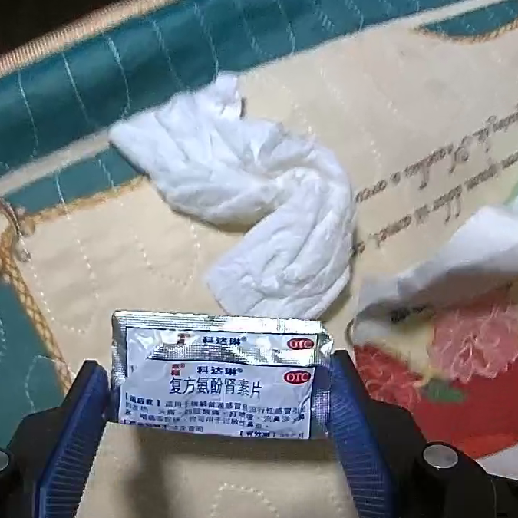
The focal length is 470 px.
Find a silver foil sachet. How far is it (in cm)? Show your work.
Position in the image: (222, 375)
Opposite edges: (111, 369), (314, 382)
Apparent span = sqrt((314 - 111)**2 + (382 - 369)**2) = 203 px
Physical span ~ 5.2 cm
Depth = focal length * physical span / apparent span = 470 * 5.2 / 203 = 12.0 cm
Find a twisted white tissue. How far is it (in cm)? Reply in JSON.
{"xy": [245, 197], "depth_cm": 16.1}
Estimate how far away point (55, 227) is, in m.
0.163
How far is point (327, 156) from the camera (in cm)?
15.5
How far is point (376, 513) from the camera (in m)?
0.074
